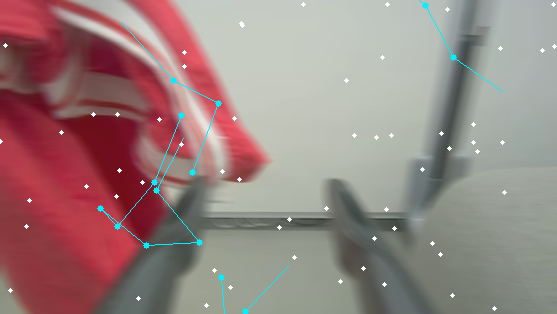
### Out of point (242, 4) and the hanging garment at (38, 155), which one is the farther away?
Point (242, 4).

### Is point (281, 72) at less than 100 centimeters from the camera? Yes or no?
Yes.

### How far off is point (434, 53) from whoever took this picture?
56.8 centimeters.

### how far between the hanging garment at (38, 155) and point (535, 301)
35.6 centimeters.

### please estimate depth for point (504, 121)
61.7 centimeters.

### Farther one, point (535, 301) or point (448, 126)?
Point (448, 126).

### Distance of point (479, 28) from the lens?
54.6 centimeters.

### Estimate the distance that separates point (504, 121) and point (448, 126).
10.9 centimeters.

